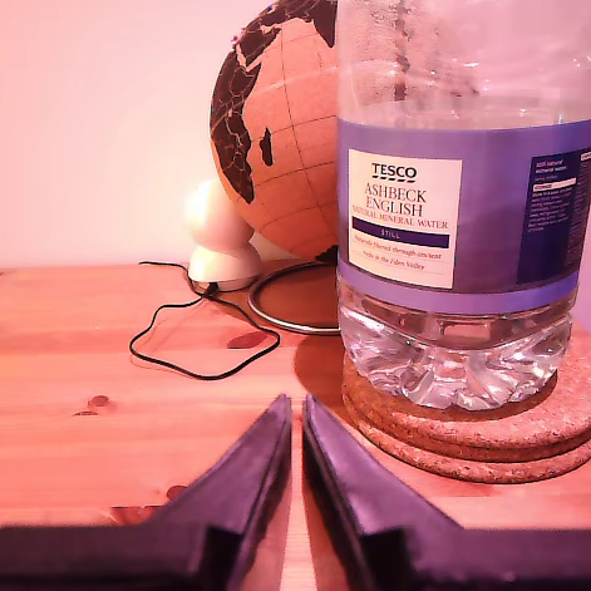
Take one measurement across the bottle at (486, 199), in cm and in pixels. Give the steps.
Actual span ≈ 14.1 cm
Edge pixels: (339, 199), (590, 199)
Span in pixels = 590 - 339 = 251 px
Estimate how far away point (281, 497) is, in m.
0.109
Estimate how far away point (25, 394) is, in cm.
46.9
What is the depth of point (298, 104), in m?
0.435
